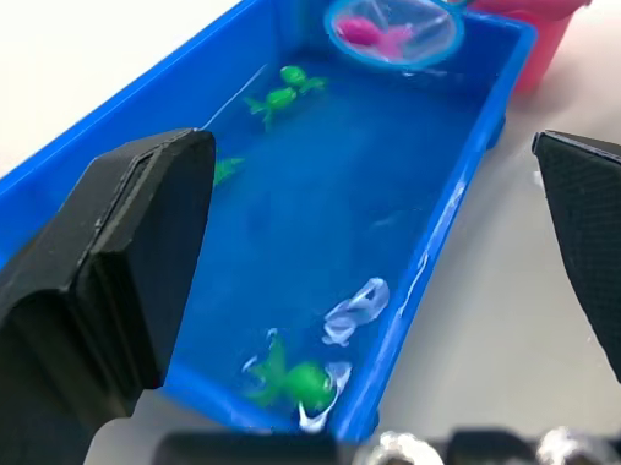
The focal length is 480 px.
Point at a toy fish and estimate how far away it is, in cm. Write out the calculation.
Pixel: (293, 74)
Edge pixels: (280, 71), (318, 89)
Size in pixels = √((318 - 280)² + (89 - 71)²) = 42 px
Real size ≈ 3.4 cm
Depth = focal length · real size / size in pixels = 480 · 3.4 / 42 = 38.9 cm
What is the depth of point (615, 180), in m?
0.07
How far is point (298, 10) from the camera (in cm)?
36.2
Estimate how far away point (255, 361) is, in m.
0.22
